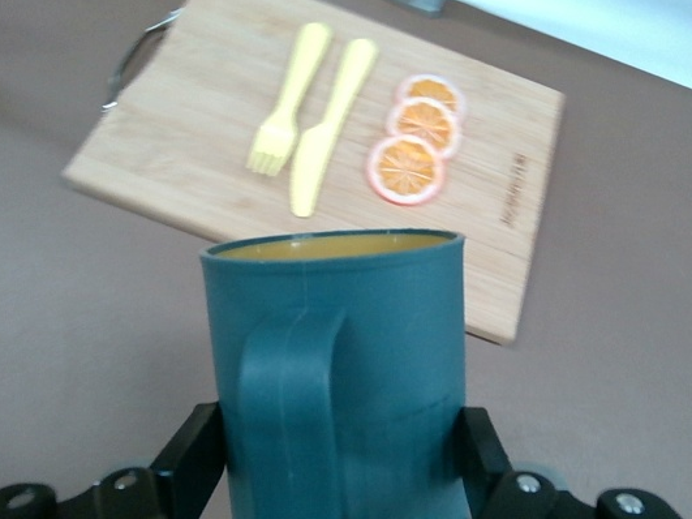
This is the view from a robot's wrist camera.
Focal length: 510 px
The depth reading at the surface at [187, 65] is 0.396m.
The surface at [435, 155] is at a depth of 0.382m.
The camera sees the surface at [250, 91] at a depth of 0.393m.
